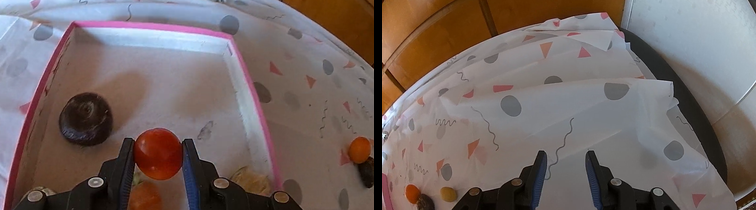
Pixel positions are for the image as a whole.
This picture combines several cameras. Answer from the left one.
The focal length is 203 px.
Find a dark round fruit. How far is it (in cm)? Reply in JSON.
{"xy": [86, 119], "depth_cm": 14.2}
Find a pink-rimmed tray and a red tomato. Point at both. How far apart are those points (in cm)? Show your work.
Pink-rimmed tray: pixel (255, 99), depth ≈ 16.8 cm
Red tomato: pixel (158, 156), depth ≈ 10.3 cm
Gap in the image plane ≈ 9.3 cm
Depth gap = 16.8 − 10.3 = 6.5 cm
Total distance = √(gap in the image plane² + depth gap²) = √(9.3² + 6.5²) = 11.3 cm
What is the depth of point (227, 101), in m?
0.196
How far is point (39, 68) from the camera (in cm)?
20.0
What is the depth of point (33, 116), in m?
0.138
